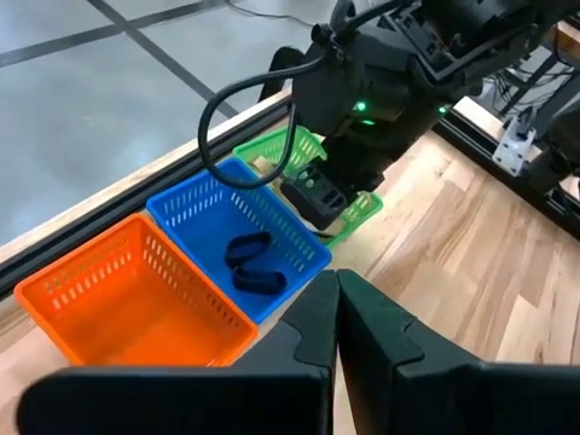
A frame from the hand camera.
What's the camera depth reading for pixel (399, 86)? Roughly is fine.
27 cm
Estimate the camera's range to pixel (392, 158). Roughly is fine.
35 cm
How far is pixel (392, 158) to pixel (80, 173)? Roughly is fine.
136 cm
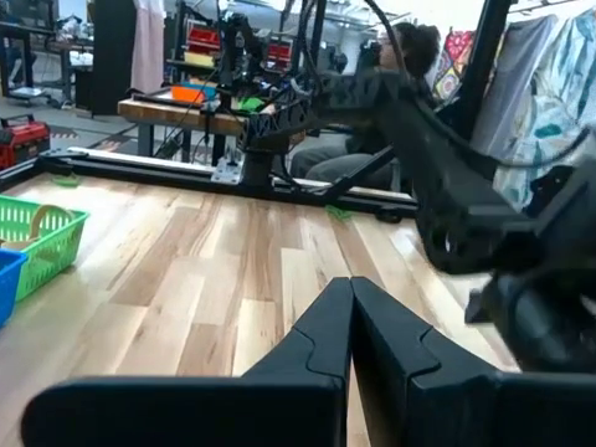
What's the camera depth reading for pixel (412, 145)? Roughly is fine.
37 cm
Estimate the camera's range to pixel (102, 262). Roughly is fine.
46 cm
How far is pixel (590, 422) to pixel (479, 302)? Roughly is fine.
29 cm
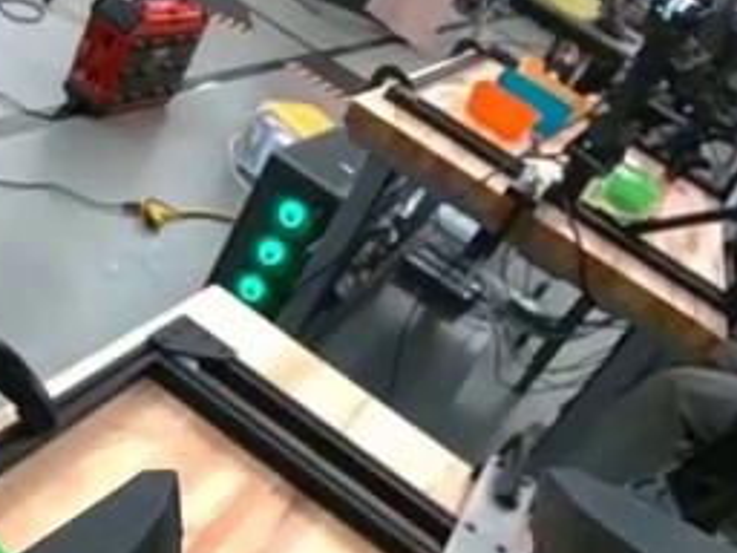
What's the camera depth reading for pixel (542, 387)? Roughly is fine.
285 cm
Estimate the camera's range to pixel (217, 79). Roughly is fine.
413 cm
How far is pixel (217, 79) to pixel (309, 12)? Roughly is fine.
173 cm
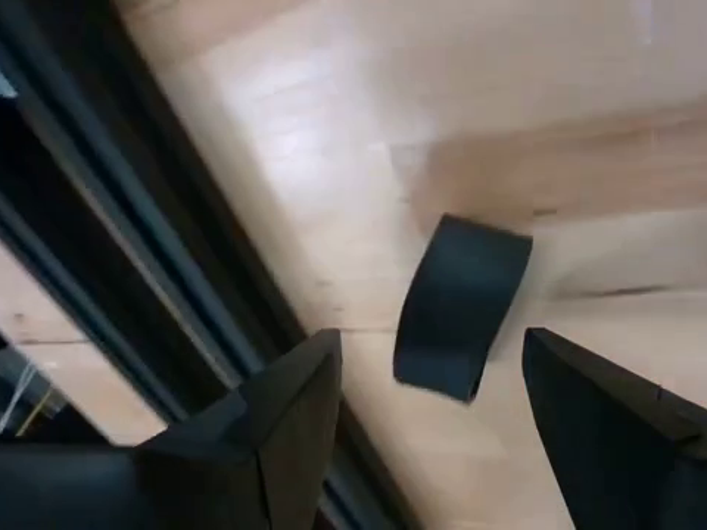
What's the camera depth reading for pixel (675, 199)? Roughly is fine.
9 cm
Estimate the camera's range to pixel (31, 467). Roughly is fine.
4 cm
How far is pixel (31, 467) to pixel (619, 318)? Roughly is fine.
11 cm
